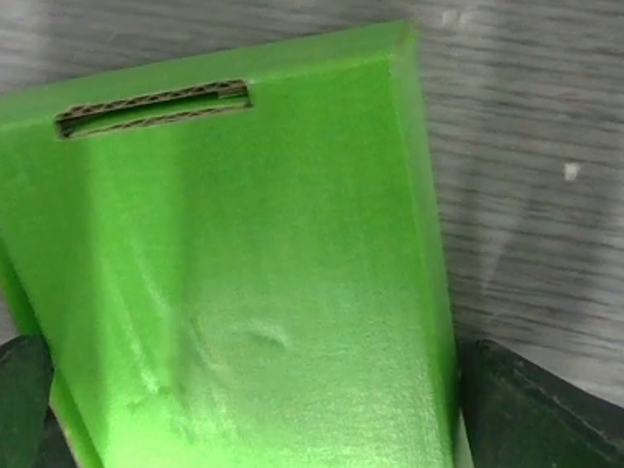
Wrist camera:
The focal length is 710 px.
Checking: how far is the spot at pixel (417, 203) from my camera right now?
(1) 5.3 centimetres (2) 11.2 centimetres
(2) 11.2 centimetres

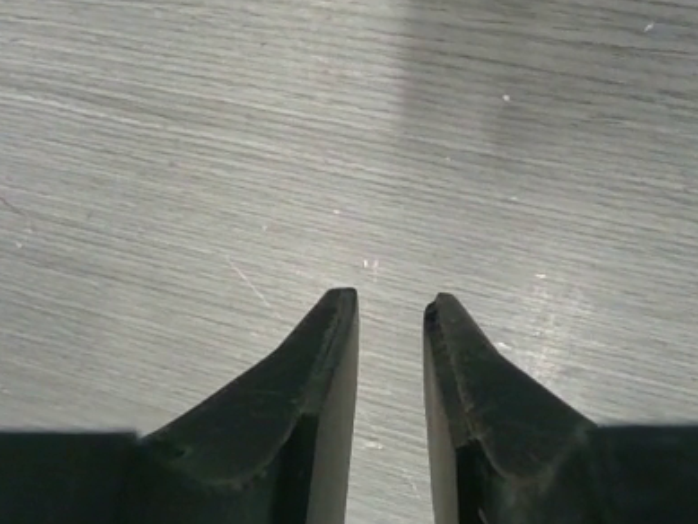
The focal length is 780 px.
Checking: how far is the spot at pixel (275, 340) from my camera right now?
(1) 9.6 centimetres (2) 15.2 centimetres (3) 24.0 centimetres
(3) 24.0 centimetres

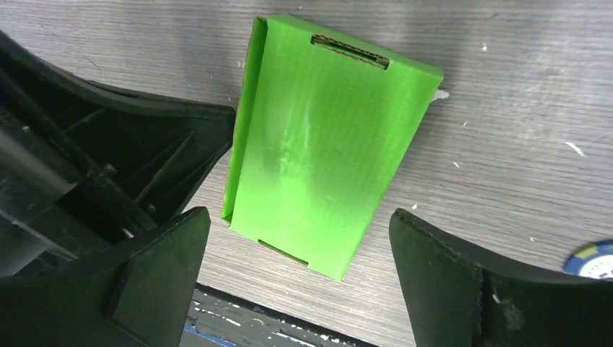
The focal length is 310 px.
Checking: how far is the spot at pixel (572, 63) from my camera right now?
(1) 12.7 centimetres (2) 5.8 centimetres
(1) 12.7 centimetres

